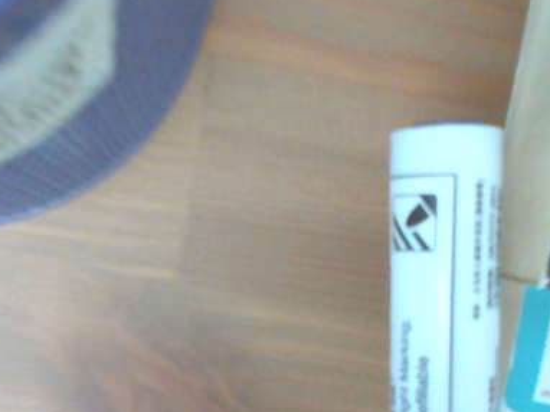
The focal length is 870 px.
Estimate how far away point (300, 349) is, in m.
0.183
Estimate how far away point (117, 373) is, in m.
0.182
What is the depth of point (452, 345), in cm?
12.7
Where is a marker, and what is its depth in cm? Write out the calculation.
Location: (447, 357)
Endpoints: (390, 369), (496, 369)
Apparent size = 496 - 390 = 106 px
True size ≈ 1.5 cm
Depth = focal length × true size / apparent size = 870 × 1.5 / 106 = 12.3 cm
